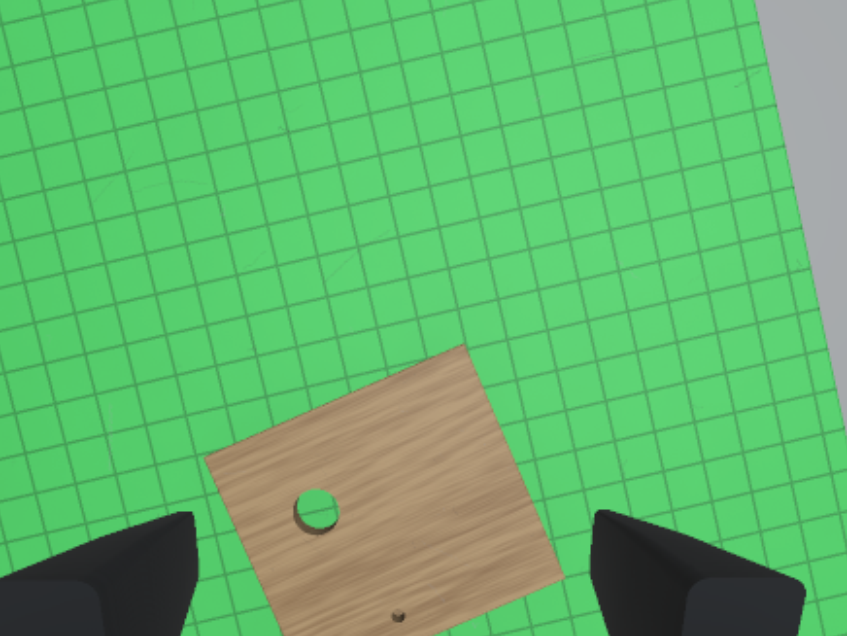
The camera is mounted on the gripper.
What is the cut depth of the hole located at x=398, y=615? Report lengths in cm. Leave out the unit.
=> 0.7
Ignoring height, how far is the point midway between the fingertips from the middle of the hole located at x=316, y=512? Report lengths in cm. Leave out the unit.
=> 3.1
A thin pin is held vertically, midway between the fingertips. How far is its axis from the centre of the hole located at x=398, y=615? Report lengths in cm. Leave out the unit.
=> 4.9
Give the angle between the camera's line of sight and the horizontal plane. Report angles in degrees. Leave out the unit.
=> 86
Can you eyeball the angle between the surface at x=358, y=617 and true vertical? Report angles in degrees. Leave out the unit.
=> 90
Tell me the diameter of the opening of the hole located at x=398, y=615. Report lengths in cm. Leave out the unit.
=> 0.5
